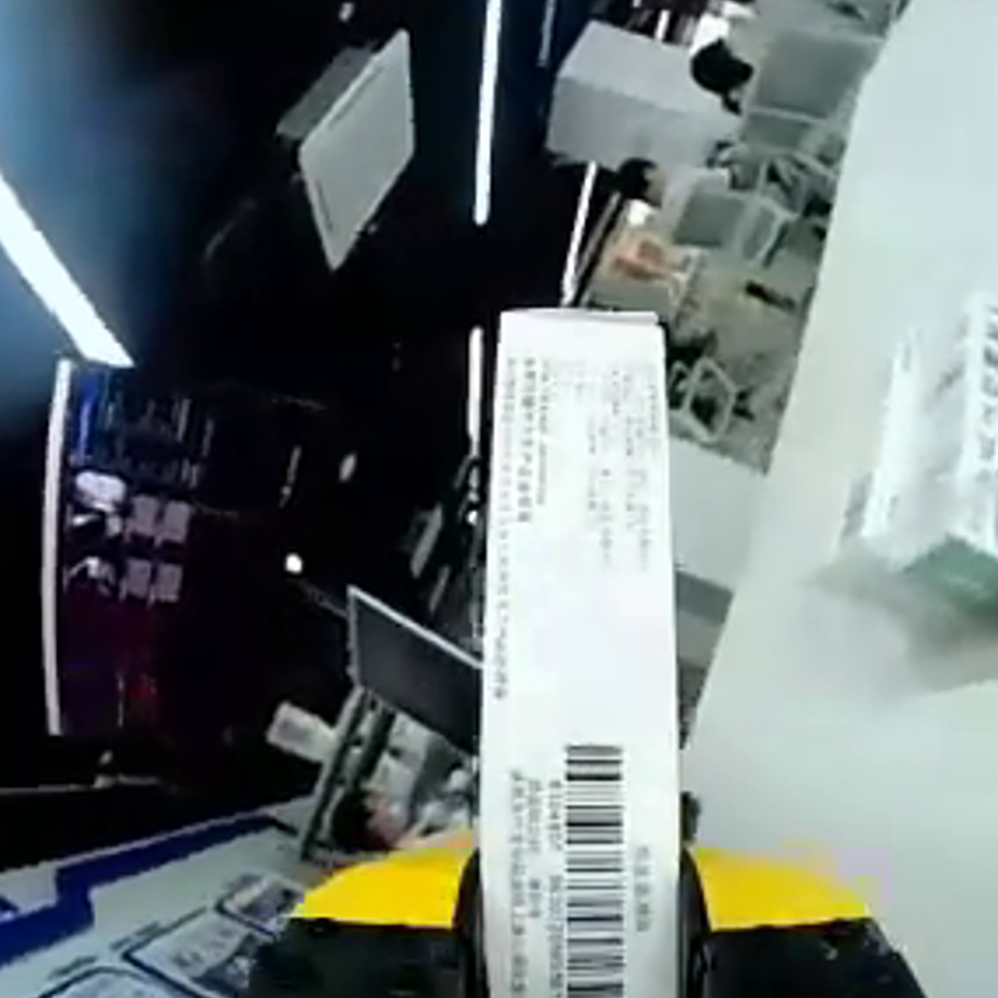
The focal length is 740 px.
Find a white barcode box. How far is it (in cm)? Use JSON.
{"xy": [583, 705], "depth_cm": 10.7}
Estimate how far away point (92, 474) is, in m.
0.772
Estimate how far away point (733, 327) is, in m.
4.413
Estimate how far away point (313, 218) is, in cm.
311.4
